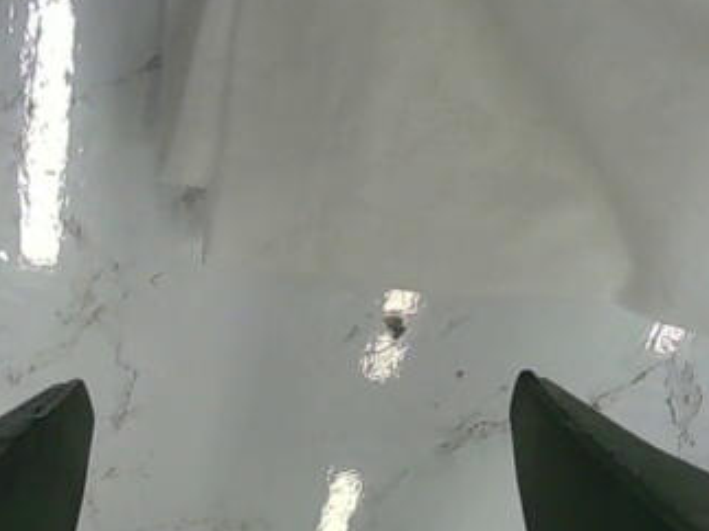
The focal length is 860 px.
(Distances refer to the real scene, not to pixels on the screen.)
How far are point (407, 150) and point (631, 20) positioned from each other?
0.200 ft

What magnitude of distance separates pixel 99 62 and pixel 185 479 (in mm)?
126

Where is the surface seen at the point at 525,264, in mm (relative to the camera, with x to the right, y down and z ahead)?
(46, 0, 237)

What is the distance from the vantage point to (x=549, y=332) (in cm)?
24.8

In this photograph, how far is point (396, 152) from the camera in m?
0.22

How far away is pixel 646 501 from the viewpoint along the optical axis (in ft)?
0.30

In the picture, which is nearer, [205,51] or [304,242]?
[205,51]

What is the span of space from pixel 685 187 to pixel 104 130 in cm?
15.1

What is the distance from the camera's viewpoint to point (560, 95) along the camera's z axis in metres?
0.22

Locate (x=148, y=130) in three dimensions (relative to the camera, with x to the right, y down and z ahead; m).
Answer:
(-0.050, -0.032, 0.205)

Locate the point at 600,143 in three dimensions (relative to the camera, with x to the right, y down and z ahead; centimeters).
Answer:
(6.2, -3.1, 22.4)

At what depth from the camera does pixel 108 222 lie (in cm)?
21.4

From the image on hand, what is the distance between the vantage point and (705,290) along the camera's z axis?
24.9 centimetres

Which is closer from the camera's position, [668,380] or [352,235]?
[352,235]

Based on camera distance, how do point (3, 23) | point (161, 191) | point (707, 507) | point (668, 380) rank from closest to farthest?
1. point (707, 507)
2. point (3, 23)
3. point (161, 191)
4. point (668, 380)

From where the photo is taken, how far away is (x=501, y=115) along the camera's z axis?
0.710 ft

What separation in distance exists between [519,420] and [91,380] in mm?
133

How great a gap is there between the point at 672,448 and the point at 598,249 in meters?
0.08

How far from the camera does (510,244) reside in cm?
23.4

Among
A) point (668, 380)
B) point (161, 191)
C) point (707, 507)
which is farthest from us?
point (668, 380)

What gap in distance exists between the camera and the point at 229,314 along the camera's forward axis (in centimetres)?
23.1

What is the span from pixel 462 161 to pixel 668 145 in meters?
0.05

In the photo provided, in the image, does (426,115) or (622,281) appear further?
(622,281)
